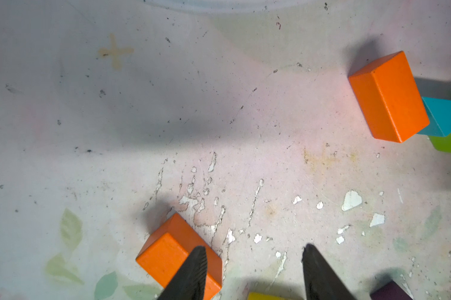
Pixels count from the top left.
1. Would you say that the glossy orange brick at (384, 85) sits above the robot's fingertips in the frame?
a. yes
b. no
a
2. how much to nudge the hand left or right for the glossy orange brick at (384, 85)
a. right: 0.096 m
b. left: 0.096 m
a
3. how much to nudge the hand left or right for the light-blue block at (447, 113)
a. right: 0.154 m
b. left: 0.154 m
a
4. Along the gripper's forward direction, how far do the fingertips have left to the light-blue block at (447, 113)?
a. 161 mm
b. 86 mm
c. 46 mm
b
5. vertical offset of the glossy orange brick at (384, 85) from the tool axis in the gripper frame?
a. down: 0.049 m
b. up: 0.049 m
b
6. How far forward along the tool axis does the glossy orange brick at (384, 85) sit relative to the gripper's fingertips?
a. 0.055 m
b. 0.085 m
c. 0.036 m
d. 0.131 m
b
